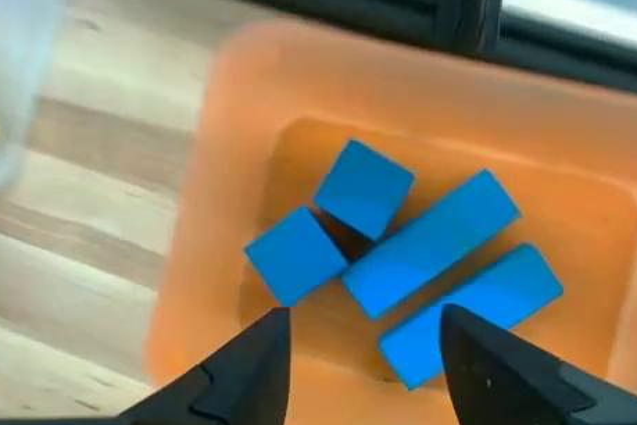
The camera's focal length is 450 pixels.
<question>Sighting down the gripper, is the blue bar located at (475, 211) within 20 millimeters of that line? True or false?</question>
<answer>False.</answer>
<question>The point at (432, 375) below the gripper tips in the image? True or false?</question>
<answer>True.</answer>
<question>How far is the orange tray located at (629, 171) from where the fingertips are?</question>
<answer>160 millimeters.</answer>
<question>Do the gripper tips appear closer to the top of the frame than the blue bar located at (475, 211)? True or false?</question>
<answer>False.</answer>
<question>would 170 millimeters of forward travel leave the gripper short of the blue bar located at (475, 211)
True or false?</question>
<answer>False.</answer>
